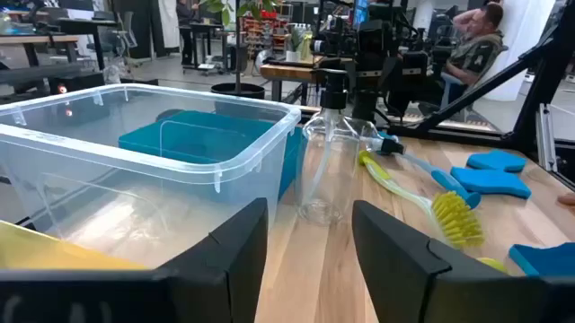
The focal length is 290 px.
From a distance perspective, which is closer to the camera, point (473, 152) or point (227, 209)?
point (227, 209)

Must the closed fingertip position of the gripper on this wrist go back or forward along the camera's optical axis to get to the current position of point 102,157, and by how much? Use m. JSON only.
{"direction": "forward", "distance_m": 0.109}

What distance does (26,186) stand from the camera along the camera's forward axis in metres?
0.285

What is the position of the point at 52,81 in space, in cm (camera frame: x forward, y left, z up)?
(236.7, 195.1, 67.9)

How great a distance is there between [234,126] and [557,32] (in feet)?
2.240

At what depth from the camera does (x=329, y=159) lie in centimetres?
33.3

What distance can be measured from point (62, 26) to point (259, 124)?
2987 millimetres

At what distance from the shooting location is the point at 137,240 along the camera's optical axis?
0.934ft

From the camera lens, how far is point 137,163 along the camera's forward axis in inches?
8.39

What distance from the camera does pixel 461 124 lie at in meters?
0.814

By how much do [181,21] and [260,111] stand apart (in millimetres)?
4456

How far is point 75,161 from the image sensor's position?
246 millimetres

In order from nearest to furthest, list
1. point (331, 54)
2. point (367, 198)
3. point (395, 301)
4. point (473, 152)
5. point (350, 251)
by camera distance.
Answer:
point (395, 301) → point (350, 251) → point (367, 198) → point (331, 54) → point (473, 152)

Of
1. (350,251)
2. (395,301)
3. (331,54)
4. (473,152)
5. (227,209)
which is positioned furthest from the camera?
(473,152)

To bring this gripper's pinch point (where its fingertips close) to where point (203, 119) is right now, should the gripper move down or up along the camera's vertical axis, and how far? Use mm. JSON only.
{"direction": "up", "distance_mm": 78}

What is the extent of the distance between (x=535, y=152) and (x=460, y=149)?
0.177 m

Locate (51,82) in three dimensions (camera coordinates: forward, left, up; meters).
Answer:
(2.373, 1.964, 0.666)

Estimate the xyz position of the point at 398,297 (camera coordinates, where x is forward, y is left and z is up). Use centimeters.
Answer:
(7.3, -2.8, -3.4)

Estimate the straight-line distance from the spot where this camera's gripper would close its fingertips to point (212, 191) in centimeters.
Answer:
13.7

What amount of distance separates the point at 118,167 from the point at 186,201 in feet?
0.186

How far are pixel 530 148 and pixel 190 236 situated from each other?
0.794 m

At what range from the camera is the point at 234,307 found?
0.198ft

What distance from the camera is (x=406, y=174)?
0.523 metres

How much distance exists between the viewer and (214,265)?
0.195ft

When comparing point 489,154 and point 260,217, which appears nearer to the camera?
point 260,217

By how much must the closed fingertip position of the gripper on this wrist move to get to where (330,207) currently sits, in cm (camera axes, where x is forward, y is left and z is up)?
(26.5, -4.2, -3.8)

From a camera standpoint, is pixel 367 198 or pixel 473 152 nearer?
pixel 367 198
